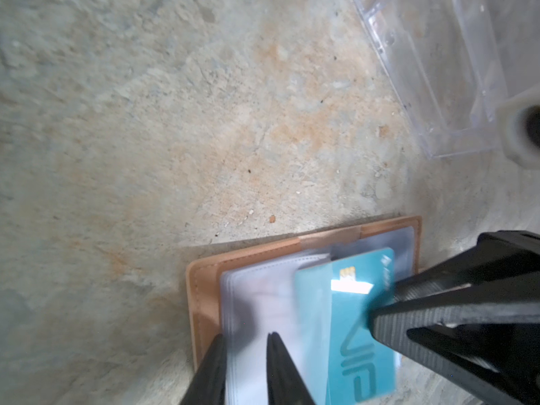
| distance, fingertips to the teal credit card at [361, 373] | 102 millimetres |
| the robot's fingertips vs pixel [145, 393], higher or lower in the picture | higher |
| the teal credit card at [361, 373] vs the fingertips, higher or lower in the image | lower |
